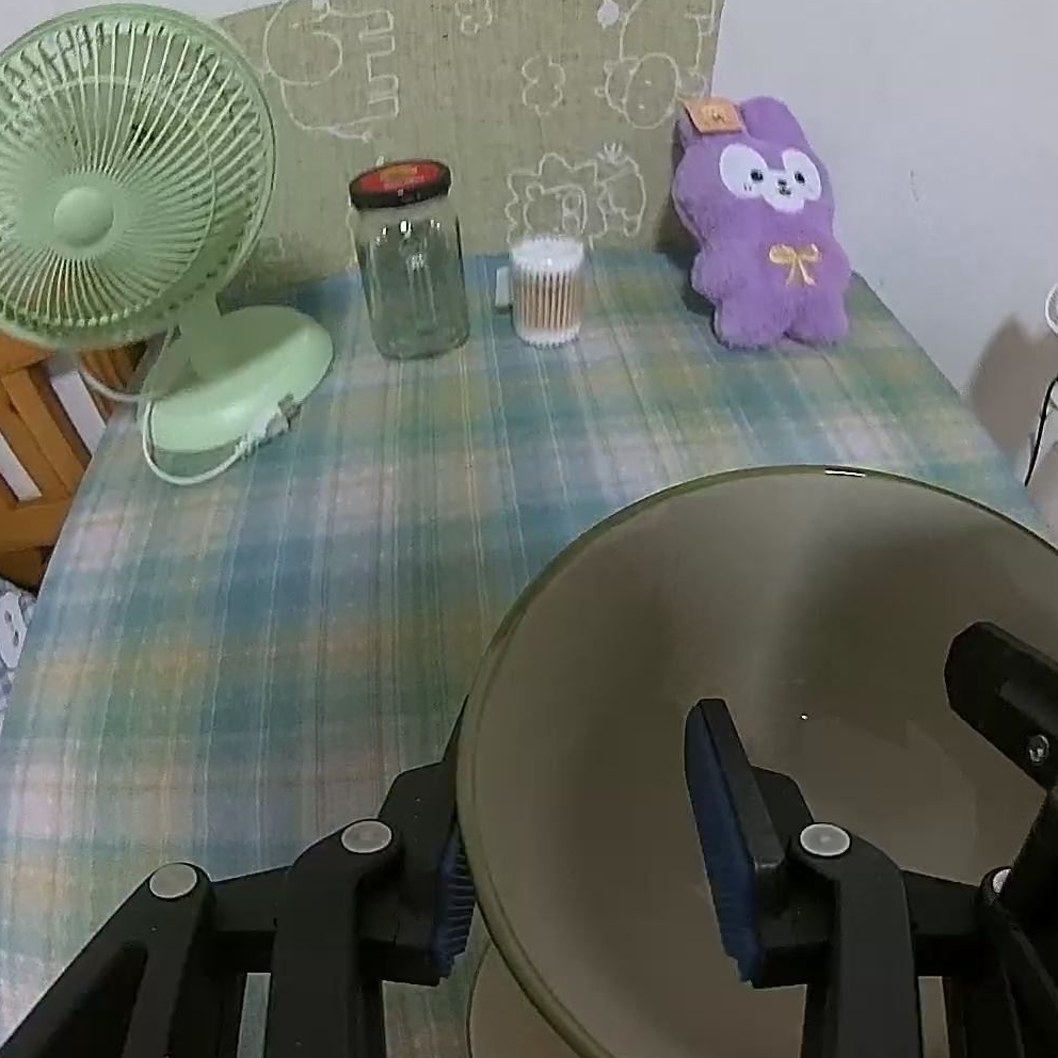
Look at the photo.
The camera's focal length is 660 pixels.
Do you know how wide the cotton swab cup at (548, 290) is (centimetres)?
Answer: About 5.4 centimetres.
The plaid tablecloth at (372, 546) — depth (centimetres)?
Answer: The depth is 36.3 centimetres.
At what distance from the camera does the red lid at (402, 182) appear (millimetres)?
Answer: 379 millimetres, roughly.
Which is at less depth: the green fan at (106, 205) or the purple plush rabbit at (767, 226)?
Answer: That would be the green fan.
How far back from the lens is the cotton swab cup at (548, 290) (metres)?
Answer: Approximately 0.448 metres.
